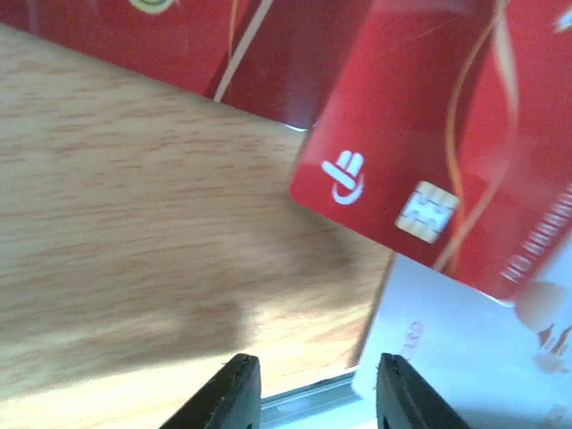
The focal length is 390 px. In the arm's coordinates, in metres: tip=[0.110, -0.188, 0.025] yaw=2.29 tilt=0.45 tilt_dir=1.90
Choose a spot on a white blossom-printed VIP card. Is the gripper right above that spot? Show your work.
White blossom-printed VIP card: pixel (526, 368)
Where the gripper would land: (296, 330)
Gap right in the image ≈ 0.045 m
Gap up in the image ≈ 0.004 m
Image right, in the arm's axes = (cos(yaw), sin(yaw)) = (cos(2.29), sin(2.29)) = (-0.659, 0.752)
Image up, in the arm's axes = (-sin(yaw), cos(yaw)) = (-0.752, -0.659)
Move = gap right × image right + gap up × image up = 0.045 × (-0.659, 0.752) + 0.004 × (-0.752, -0.659) = (-0.033, 0.031) m
New position = tip + move = (0.110, -0.188) + (-0.033, 0.031) = (0.077, -0.157) m
Length of the move = √((-0.033)² + 0.031²) = 0.045 m
Lined up (within 0.02 m)? 0.045 ≥ 0.02, so no
